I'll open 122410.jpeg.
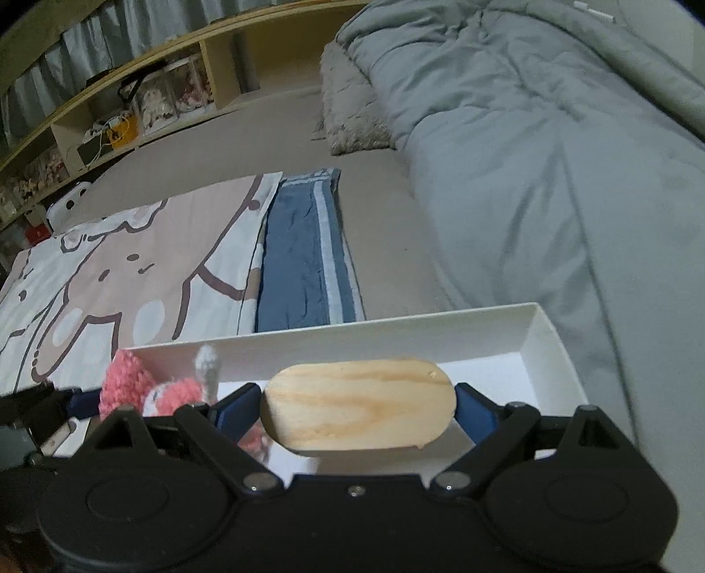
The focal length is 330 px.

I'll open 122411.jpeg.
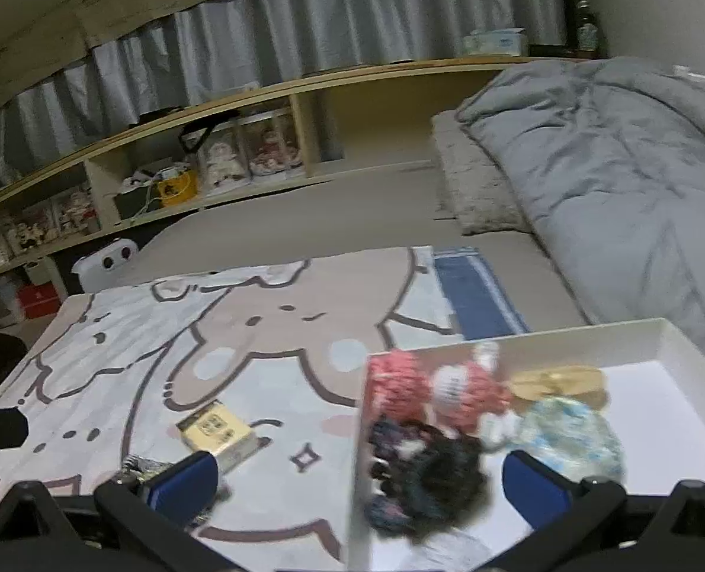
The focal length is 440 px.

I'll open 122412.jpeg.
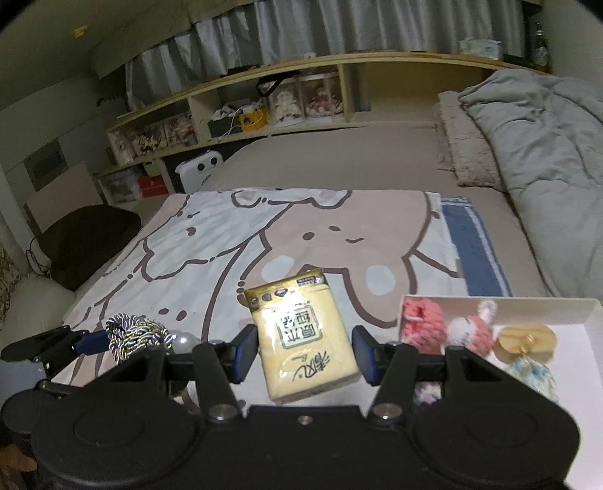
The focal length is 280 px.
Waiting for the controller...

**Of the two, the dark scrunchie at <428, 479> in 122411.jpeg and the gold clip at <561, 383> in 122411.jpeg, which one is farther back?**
The gold clip

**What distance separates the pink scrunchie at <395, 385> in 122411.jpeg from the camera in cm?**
34.5 cm

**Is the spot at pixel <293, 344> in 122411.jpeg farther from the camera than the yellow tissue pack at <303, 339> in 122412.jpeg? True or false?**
True

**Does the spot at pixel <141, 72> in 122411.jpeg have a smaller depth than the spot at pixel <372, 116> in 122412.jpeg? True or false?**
False

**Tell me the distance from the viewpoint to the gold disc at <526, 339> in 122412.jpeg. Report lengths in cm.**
24.8 cm

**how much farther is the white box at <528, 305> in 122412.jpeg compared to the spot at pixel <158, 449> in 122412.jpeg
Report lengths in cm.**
23.7 cm

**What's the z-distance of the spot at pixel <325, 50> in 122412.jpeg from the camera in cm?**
106.6 cm

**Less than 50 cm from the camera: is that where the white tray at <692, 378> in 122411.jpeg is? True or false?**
True

